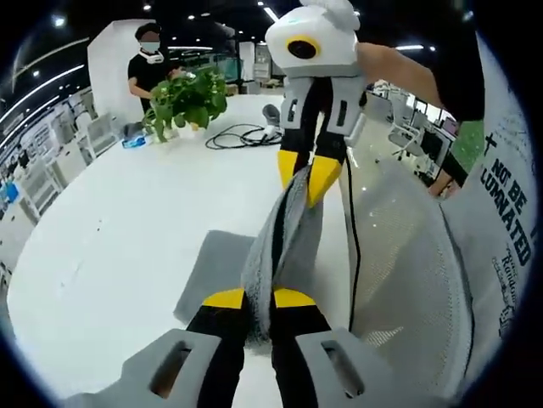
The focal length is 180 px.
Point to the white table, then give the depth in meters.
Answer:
(127, 212), 0.371 meters

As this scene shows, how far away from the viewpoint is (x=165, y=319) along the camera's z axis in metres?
0.211

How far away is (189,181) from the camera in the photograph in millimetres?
465

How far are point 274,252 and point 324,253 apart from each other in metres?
0.231

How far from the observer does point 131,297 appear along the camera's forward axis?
224mm

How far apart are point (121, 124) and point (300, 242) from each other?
307.4cm

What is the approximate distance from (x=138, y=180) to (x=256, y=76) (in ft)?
21.962

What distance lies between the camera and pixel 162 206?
39.2cm

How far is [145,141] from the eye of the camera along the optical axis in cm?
68.0

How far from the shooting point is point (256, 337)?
8.5cm

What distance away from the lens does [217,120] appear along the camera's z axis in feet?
2.840

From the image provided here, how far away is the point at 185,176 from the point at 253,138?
0.321 m

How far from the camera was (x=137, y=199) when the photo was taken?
1.342ft

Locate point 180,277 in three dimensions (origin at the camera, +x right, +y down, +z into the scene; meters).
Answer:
(-0.148, 0.120, 0.268)

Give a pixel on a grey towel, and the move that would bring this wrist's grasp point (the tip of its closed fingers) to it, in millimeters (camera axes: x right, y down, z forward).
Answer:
(280, 234), offset (12, -32, 0)

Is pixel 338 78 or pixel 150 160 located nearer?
pixel 338 78

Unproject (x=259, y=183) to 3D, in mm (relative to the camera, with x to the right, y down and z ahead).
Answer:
(-18, -62, 461)

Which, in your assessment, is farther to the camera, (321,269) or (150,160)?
(150,160)

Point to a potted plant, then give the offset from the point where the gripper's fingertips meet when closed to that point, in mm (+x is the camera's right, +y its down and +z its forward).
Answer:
(191,93), offset (-265, -455, 386)

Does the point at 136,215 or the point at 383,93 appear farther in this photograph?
the point at 383,93
